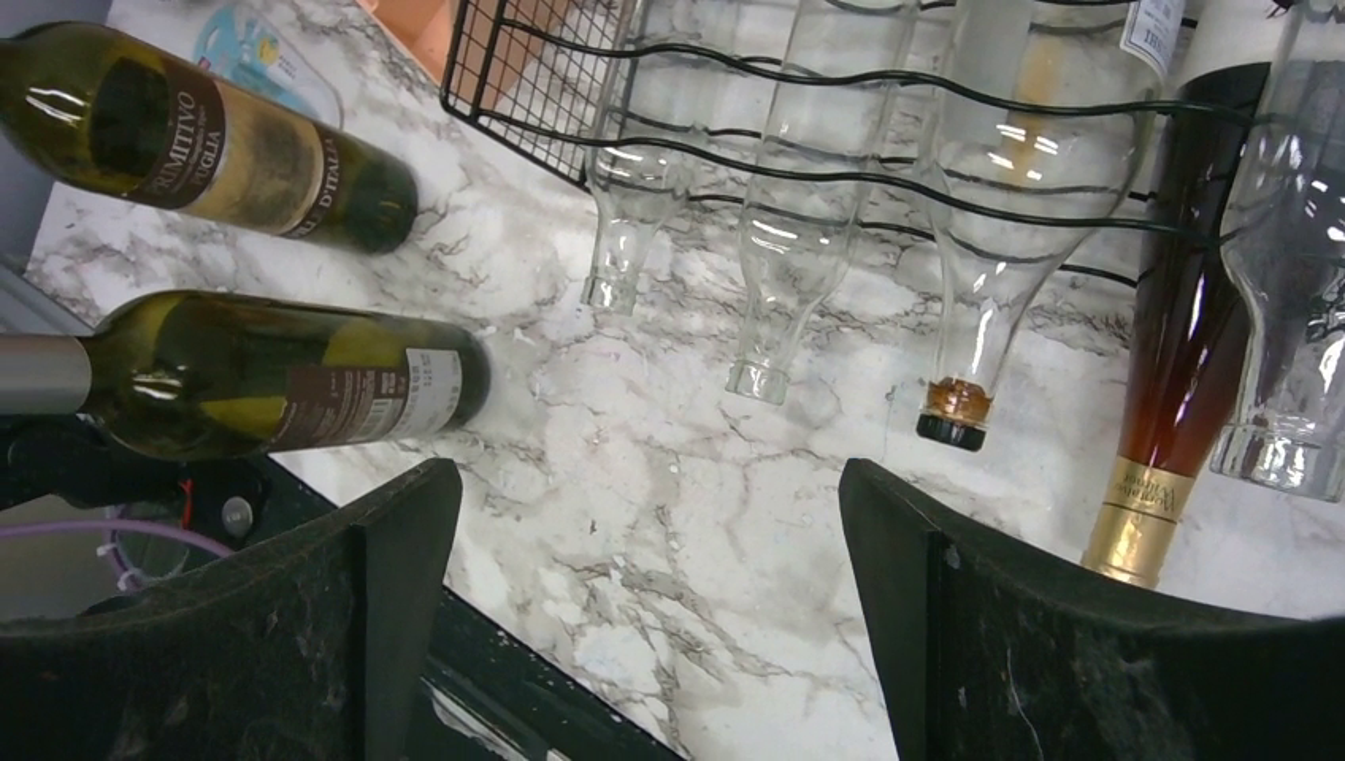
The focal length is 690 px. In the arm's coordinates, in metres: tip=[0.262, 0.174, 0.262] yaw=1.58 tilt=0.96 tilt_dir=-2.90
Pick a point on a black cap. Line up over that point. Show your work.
Black cap: pixel (936, 428)
Going straight down, the gripper lands at: (812, 436)
Error right in the picture ≈ 0.064 m
Error up in the picture ≈ 0.005 m
Picture right, in the arm's axes = (cos(yaw), sin(yaw)) = (cos(1.58), sin(1.58)) = (-0.009, 1.000)
Picture up, in the arm's axes = (-sin(yaw), cos(yaw)) = (-1.000, -0.009)
Move = error right × picture right + error up × picture up = 0.064 × (-0.009, 1.000) + 0.005 × (-1.000, -0.009) = (-0.006, 0.064) m
New position = tip + move = (0.262, 0.174) + (-0.006, 0.064) = (0.256, 0.238) m
Distance to move = √((-0.006)² + 0.064²) = 0.064 m
Already lined up (within 0.02 m)? 0.064 ≥ 0.02, so no
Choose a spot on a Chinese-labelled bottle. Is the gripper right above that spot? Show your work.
Chinese-labelled bottle: pixel (1188, 341)
Going straight down, the gripper lands at: (812, 436)
Error right in the picture ≈ 0.162 m
Error up in the picture ≈ 0.040 m
Picture right, in the arm's axes = (cos(yaw), sin(yaw)) = (cos(1.58), sin(1.58)) = (-0.009, 1.000)
Picture up, in the arm's axes = (-sin(yaw), cos(yaw)) = (-1.000, -0.009)
Move = error right × picture right + error up × picture up = 0.162 × (-0.009, 1.000) + 0.040 × (-1.000, -0.009) = (-0.041, 0.162) m
New position = tip + move = (0.262, 0.174) + (-0.041, 0.162) = (0.221, 0.336) m
Distance to move = √((-0.041)² + 0.162²) = 0.167 m
Lined up (within 0.02 m)? 0.167 ≥ 0.02, so no
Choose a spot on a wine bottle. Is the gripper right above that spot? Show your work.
Wine bottle: pixel (146, 133)
Going straight down, the gripper lands at: (812, 436)
Error right in the picture ≈ -0.267 m
Error up in the picture ≈ 0.141 m
Picture right, in the arm's axes = (cos(yaw), sin(yaw)) = (cos(1.58), sin(1.58)) = (-0.009, 1.000)
Picture up, in the arm's axes = (-sin(yaw), cos(yaw)) = (-1.000, -0.009)
Move = error right × picture right + error up × picture up = -0.267 × (-0.009, 1.000) + 0.141 × (-1.000, -0.009) = (-0.139, -0.268) m
New position = tip + move = (0.262, 0.174) + (-0.139, -0.268) = (0.123, -0.094) m
Distance to move = √((-0.139)² + (-0.268)²) = 0.302 m
Lined up (within 0.02 m)? 0.302 ≥ 0.02, so no
